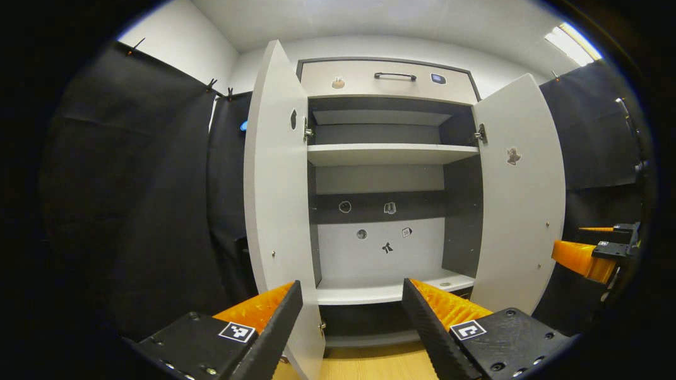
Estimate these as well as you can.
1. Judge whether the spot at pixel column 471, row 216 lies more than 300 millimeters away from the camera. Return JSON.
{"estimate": true}
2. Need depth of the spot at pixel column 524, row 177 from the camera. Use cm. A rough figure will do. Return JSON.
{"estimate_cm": 27}
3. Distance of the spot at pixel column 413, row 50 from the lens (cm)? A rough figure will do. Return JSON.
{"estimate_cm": 115}
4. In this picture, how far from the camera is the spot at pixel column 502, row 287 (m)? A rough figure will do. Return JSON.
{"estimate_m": 0.30}
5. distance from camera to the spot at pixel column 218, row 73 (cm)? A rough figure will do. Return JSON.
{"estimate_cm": 110}
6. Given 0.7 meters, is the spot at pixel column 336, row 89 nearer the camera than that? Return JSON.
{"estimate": true}
